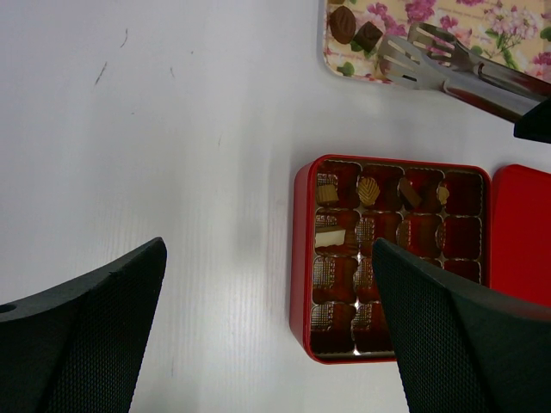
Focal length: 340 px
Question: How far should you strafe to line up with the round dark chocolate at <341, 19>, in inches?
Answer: right: 2.9 inches

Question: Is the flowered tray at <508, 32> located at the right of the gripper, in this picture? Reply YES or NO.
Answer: YES

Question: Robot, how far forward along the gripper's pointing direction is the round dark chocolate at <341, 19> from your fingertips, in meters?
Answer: around 0.292 meters

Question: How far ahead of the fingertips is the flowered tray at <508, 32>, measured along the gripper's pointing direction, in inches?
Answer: around 13.0 inches

